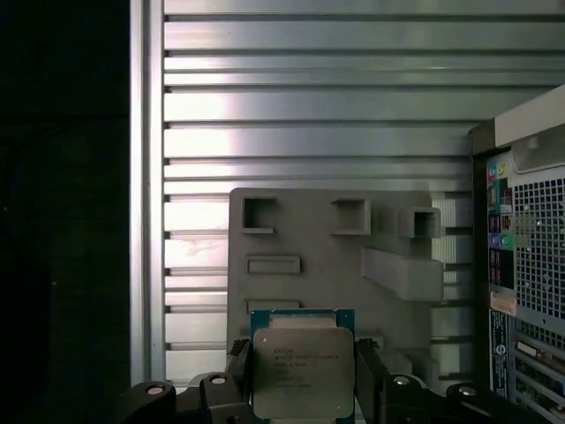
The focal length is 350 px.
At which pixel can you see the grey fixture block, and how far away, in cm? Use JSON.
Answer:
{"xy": [327, 257], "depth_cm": 37.1}

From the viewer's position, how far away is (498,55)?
389 mm

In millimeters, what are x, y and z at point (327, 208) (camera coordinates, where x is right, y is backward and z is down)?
(49, -373, -9)

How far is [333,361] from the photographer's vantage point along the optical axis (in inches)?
5.79

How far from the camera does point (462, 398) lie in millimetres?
104

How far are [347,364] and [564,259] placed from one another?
0.231 m

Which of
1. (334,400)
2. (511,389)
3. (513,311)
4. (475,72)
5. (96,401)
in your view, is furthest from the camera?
(96,401)

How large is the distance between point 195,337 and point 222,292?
2.21 inches

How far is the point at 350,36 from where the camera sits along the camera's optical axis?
384 mm

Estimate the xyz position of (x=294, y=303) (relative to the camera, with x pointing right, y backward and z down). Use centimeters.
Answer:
(1.3, -36.1, 8.9)

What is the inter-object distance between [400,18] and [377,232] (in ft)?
0.790

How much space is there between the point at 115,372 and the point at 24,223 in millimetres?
600

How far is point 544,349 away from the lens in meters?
0.308

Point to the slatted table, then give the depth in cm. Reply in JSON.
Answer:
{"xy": [309, 106], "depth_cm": 38.2}

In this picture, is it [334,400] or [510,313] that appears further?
[510,313]

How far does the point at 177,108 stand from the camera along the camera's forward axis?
1.242 feet

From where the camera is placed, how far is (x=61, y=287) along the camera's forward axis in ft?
3.898

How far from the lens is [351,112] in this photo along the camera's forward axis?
382 mm

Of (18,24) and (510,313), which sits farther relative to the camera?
(18,24)

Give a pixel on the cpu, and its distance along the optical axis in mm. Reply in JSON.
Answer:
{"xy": [303, 375], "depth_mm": 147}
